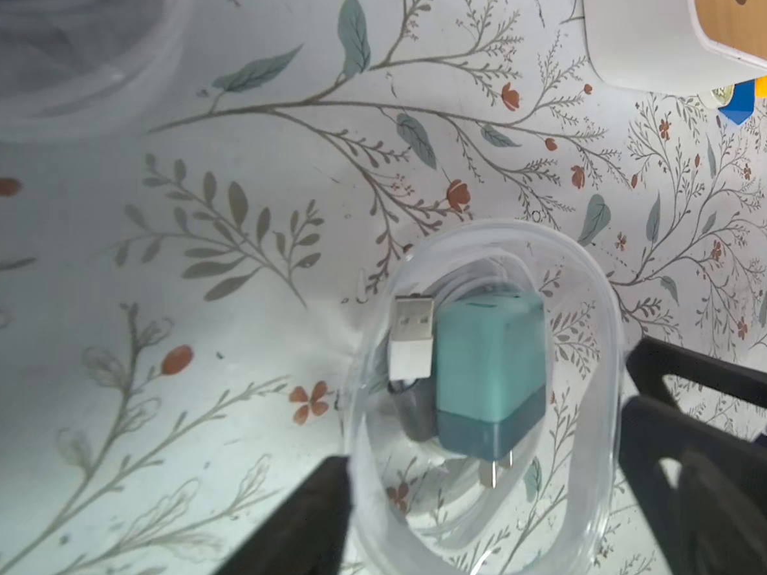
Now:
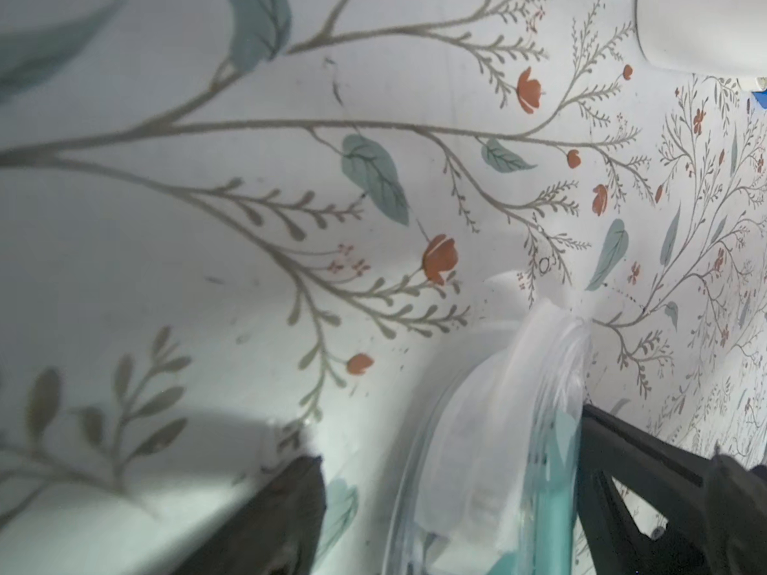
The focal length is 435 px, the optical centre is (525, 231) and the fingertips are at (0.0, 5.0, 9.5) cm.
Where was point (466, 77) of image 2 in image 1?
[467, 87]
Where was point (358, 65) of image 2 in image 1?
[404, 77]
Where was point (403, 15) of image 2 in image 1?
[427, 52]
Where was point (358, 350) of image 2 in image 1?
[409, 241]
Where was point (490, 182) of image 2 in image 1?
[488, 151]
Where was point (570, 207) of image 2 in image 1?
[553, 178]
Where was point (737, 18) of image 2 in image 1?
[656, 42]
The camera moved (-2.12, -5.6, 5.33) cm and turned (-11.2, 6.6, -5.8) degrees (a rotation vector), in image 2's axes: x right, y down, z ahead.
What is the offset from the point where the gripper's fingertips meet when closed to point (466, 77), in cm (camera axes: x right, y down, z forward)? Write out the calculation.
Same point in image 1: (467, 87)
Lens distortion: small
Without the rotation = (467, 87) rotated by (11.2, -6.6, 5.8) degrees = (428, -28)
Shift in y = -28 - 77 = -105 px
Pixels from centre = -28 - 231 = -259 px
Depth = (focal length * move down - pixels from centre * move ahead) / shift = (435 * (-5.6) - (-259) * 5.33) / (-105) = (-2436 - (-1380.47)) / (-105) = -1055.53 / (-105) = 10.1 cm
Right of the camera ≈ -1.4 cm
Down from the camera ≈ -3.4 cm
Offset = (right, down, depth) - fingertips = (-1.4, -3.4, 10.1) - (0.0, 5.0, 9.5) = (-1.4, -8.4, 0.6) cm
Between the fingers? no
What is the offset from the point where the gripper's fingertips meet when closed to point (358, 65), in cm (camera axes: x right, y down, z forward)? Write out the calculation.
Same point in image 1: (404, 77)
Lens distortion: small, but non-square pixels can throw off triangulation
Estimated depth ≈ 8.6 cm
Right of the camera ≈ -3.3 cm
Down from the camera ≈ -3.1 cm
Offset = (right, down, depth) - fingertips = (-3.3, -3.1, 8.6) - (0.0, 5.0, 9.5) = (-3.3, -8.1, -0.9) cm
Between the fingers? no
